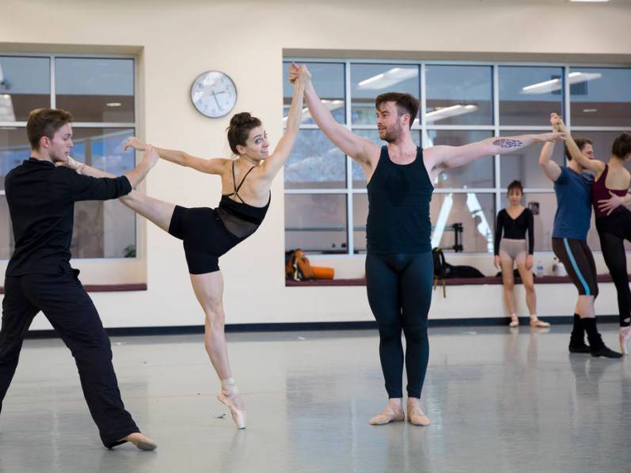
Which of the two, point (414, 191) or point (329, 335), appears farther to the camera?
point (329, 335)

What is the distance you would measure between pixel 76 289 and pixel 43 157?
2.02ft

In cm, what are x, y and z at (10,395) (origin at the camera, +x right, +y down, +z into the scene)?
(-190, 100, 518)

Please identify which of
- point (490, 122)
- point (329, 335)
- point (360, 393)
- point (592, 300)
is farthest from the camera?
point (490, 122)

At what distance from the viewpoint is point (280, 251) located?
9364 millimetres

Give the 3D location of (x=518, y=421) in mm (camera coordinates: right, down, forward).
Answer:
(1024, 930, 4204)

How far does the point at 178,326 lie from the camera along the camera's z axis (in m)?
9.18

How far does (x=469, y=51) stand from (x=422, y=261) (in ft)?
20.6

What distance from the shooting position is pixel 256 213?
13.5ft

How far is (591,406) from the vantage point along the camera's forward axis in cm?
460

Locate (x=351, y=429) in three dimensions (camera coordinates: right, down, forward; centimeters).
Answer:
(18, 95, 407)

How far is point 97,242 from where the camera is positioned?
31.6 ft

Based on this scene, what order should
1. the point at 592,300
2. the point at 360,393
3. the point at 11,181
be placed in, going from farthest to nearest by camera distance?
1. the point at 592,300
2. the point at 360,393
3. the point at 11,181

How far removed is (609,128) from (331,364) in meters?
6.17

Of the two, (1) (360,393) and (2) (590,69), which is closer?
(1) (360,393)

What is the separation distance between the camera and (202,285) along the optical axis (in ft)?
13.4

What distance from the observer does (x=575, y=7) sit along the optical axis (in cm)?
1005

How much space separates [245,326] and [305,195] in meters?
1.88

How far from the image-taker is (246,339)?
851cm

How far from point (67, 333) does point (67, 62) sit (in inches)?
257

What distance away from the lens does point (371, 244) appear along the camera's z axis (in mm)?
4258

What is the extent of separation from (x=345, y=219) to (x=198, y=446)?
6.65 metres

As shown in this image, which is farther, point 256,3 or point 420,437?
point 256,3
